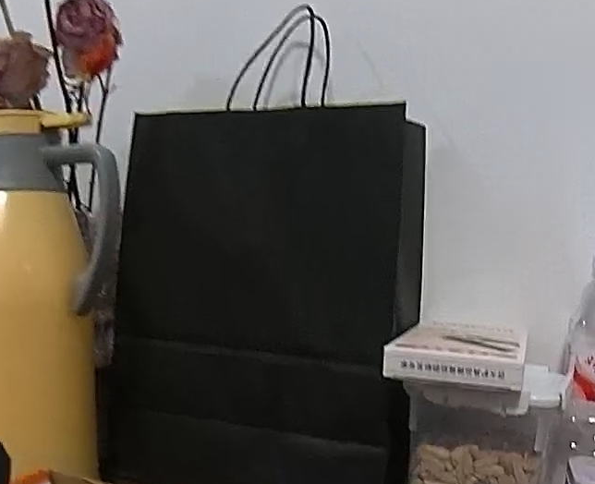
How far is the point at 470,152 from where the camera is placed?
1.978ft

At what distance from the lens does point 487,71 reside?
59.8 centimetres

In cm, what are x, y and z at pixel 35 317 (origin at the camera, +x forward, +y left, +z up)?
(47.2, 18.9, -4.8)

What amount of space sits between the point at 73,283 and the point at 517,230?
374 mm

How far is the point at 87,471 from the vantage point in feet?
1.658

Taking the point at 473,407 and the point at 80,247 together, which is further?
the point at 80,247

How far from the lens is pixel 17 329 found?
46.6 centimetres

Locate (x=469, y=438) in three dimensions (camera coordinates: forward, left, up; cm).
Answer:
(47.4, -12.6, -14.0)

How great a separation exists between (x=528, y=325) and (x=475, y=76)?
0.231 metres

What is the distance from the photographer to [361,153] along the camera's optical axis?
515mm

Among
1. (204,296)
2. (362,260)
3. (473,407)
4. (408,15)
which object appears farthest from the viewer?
(408,15)

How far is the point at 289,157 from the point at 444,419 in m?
0.235

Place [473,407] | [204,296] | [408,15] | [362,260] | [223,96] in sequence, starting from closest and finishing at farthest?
[473,407] → [362,260] → [204,296] → [408,15] → [223,96]

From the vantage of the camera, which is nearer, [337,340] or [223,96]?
[337,340]

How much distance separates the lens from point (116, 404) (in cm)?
59.2

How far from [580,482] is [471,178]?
28.1cm

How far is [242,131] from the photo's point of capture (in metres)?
0.564

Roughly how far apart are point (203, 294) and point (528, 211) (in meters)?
0.290

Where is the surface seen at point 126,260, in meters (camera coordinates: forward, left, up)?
(0.600, 0.152, -0.013)

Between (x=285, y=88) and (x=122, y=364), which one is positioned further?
(x=285, y=88)

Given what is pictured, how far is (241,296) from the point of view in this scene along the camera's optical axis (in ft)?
1.822

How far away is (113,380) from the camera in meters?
0.595

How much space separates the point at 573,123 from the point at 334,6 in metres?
0.248
